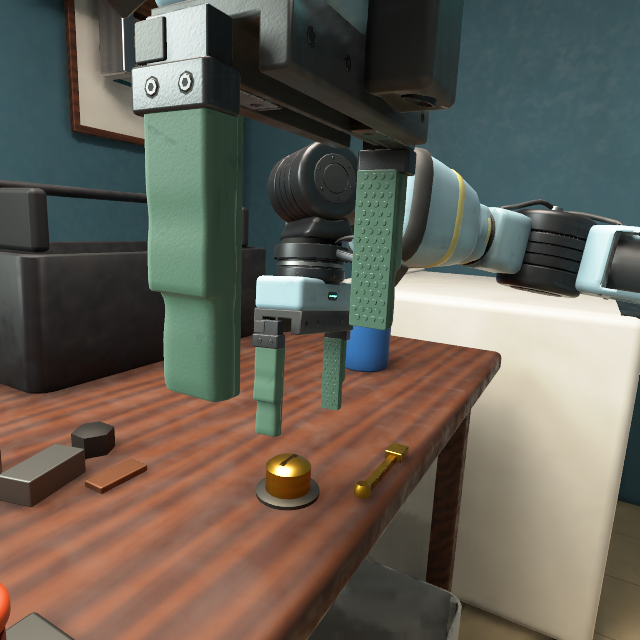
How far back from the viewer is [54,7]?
69.60 inches

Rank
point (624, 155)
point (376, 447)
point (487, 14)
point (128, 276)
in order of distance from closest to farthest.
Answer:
point (376, 447) < point (128, 276) < point (624, 155) < point (487, 14)

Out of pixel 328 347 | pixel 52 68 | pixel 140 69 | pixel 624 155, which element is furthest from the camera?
pixel 624 155

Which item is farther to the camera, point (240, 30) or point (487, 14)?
point (487, 14)

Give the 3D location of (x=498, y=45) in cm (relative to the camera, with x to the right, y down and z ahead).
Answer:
(77.6, -119.4, 208.6)

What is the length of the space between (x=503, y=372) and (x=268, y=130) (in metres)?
2.014

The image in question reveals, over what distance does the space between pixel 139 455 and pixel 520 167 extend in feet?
6.777

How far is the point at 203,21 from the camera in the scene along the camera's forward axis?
10.7 centimetres

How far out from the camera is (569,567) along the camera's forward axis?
4.289ft

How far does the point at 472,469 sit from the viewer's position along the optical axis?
140.0 centimetres

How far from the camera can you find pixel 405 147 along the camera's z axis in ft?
0.713

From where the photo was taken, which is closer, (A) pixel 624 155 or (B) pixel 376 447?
(B) pixel 376 447

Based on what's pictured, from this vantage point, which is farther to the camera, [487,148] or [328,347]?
[487,148]

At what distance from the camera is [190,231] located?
118mm

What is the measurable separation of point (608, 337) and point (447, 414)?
67.3 centimetres

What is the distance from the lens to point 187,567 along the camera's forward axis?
15.57 inches

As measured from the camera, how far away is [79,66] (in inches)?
72.61

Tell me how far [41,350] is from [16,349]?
0.145ft

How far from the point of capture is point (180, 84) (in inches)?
4.33

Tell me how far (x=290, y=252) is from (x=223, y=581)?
27.4cm

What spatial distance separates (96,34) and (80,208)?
2.227 ft

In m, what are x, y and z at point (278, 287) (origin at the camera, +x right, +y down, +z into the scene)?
(-0.035, -0.027, 0.400)

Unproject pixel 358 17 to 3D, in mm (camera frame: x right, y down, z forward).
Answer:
(11, -88, 139)
